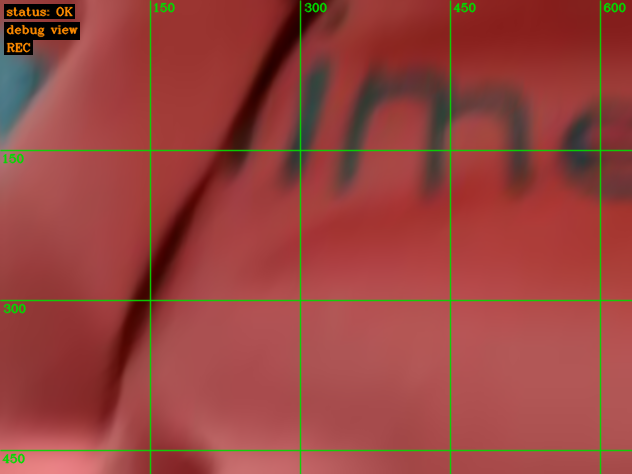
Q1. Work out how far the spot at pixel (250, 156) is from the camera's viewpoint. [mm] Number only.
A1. 127

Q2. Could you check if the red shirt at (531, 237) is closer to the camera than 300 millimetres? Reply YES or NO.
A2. YES.

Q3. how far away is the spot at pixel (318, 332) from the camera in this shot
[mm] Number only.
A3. 121

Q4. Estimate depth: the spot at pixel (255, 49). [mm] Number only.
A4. 128

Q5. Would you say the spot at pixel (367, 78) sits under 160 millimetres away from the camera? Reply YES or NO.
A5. YES.

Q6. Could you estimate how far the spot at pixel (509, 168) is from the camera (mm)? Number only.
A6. 121

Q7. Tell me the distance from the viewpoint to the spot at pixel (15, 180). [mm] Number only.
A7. 124

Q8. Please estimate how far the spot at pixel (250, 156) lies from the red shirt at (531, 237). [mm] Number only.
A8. 33

